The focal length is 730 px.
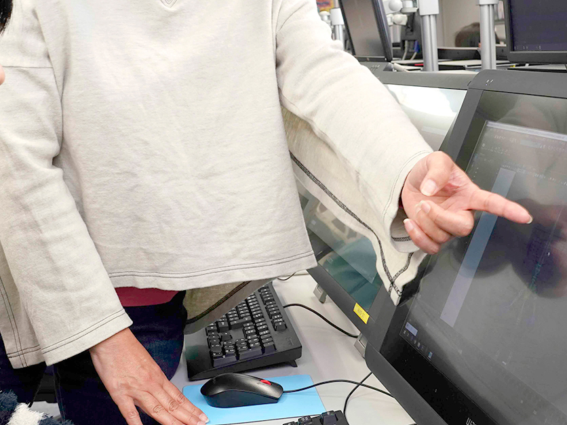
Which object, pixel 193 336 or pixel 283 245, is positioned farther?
pixel 193 336

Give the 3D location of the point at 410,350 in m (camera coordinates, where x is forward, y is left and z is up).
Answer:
(0.83, -0.13, -0.15)

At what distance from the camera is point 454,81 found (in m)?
0.93

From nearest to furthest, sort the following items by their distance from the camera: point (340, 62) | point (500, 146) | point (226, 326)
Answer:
point (500, 146) < point (340, 62) < point (226, 326)

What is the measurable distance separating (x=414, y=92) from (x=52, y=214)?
1.86 ft

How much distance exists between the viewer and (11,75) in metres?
0.91

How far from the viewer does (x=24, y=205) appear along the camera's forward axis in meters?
0.92

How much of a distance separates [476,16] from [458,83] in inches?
308

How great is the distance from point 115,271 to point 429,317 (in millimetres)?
416

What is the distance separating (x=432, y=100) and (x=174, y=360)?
526 millimetres

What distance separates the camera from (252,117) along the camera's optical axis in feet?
3.30

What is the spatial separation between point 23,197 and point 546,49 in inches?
31.6

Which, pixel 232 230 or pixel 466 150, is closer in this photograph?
pixel 466 150

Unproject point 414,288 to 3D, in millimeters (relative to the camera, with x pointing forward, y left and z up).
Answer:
(847, -143, -82)

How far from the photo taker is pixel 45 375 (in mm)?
1559

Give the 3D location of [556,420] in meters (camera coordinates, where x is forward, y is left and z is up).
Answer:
(0.59, -0.20, -0.15)

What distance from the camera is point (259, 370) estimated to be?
3.68 feet

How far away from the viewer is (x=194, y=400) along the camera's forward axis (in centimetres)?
103

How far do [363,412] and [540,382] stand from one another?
1.28ft

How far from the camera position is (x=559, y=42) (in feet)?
3.64

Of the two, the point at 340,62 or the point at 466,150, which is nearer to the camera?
the point at 466,150

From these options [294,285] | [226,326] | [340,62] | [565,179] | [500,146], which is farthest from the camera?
[294,285]

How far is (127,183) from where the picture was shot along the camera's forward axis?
0.96 meters
